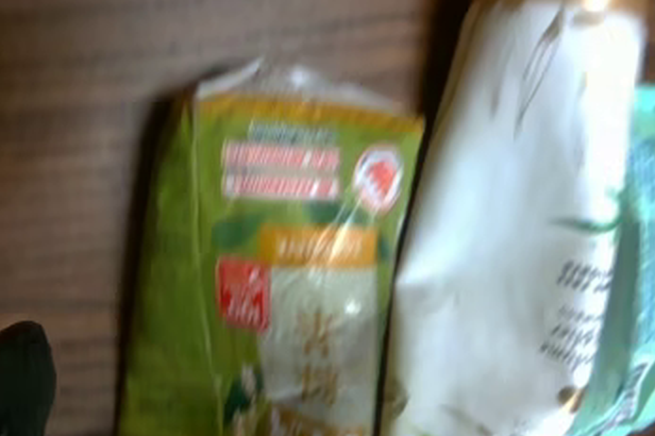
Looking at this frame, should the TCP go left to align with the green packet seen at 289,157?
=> yes
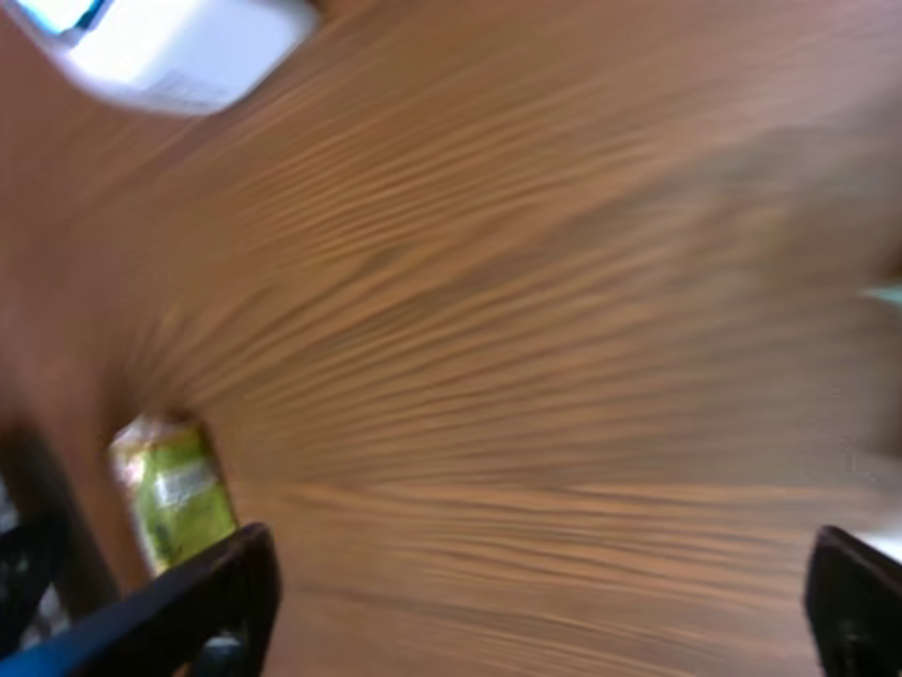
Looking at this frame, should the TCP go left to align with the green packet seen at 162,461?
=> yes
